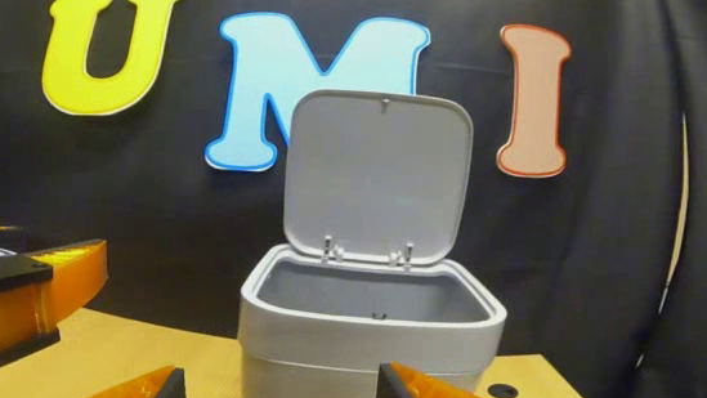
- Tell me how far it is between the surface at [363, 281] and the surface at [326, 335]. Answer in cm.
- 20.0 centimetres
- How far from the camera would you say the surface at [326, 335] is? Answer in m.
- 0.249 metres
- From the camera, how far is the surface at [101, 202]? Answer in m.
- 0.626 metres
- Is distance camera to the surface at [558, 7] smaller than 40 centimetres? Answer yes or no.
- no
